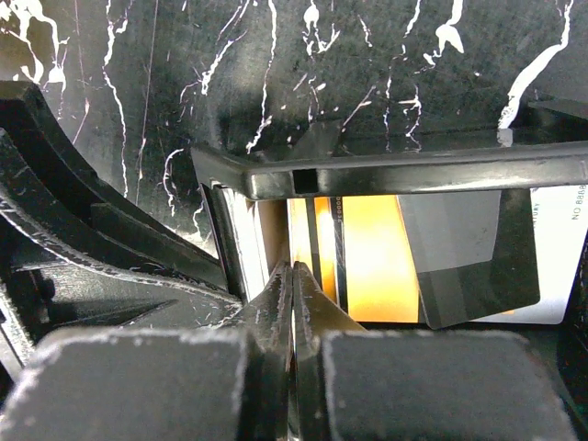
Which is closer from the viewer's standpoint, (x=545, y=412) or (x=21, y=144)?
(x=545, y=412)

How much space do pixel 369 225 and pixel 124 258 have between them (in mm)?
104

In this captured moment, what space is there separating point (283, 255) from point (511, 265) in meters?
0.108

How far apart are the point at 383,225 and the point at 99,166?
0.155 metres

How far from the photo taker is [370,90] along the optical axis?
157mm

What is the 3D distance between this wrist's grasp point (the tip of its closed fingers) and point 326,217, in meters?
0.035

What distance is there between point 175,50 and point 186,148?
4.5 centimetres

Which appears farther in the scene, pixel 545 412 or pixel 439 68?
pixel 439 68

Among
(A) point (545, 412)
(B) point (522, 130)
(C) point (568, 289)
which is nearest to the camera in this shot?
(A) point (545, 412)

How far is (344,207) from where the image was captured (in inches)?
6.54

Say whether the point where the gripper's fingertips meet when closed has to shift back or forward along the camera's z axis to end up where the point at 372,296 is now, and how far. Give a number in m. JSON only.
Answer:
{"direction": "forward", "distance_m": 0.035}

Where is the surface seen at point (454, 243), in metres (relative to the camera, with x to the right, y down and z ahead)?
(0.072, 0.009, 0.165)

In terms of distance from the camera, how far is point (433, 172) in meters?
0.092

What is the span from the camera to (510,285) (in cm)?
17.2

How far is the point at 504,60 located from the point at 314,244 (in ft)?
0.369

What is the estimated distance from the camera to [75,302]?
13.0cm

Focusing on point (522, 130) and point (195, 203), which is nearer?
point (522, 130)

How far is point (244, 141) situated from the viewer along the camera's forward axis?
0.580 ft

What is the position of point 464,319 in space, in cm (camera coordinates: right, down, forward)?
(8.4, 4.8, 18.1)

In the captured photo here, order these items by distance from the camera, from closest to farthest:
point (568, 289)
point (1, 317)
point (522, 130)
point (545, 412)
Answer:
1. point (545, 412)
2. point (1, 317)
3. point (522, 130)
4. point (568, 289)

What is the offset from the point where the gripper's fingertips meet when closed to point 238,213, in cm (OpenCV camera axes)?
(-2.0, -2.3, -1.7)

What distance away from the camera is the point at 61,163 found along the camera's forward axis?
128mm

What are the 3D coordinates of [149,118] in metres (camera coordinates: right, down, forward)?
(-0.075, -0.053, 0.180)

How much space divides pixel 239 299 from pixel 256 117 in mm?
85

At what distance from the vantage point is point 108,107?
0.181 metres

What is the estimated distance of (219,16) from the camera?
155 mm

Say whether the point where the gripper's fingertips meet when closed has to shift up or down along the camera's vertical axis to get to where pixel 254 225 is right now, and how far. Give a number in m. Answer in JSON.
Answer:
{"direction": "up", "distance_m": 0.019}
